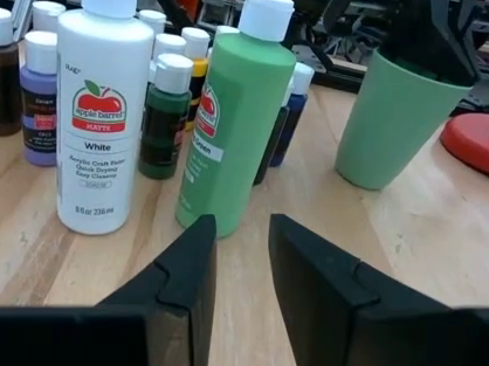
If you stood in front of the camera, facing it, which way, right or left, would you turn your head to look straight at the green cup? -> left
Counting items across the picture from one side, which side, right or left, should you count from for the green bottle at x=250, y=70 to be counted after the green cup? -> right
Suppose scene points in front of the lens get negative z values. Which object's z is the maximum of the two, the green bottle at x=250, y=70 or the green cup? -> the green bottle
